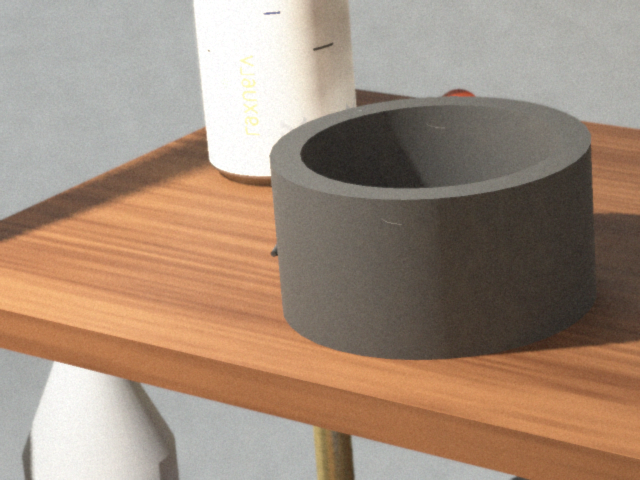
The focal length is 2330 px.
(1) Roughly how much farther back than point (117, 443) is point (191, 421), in centimeters?
Solution: 228.5 cm
(2) What's the distance from my viewpoint to point (288, 137), in centimeters?
Solution: 69.8 cm
(3) Quick one: depth of point (32, 13), in centimeters?
Solution: 531.4 cm
(4) Please identify which of point (15, 200) and point (44, 469) is nearest the camera.
Solution: point (44, 469)
(5) What is the distance between the camera and point (339, 449), in centimeters?
Solution: 96.8 cm
(6) What is the direct line distance between point (288, 137) and point (339, 449), in centimeters?
Solution: 29.5 cm
(7) How far are point (15, 200) and point (117, 443) from each other, in centimeters?
Solution: 324.3 cm
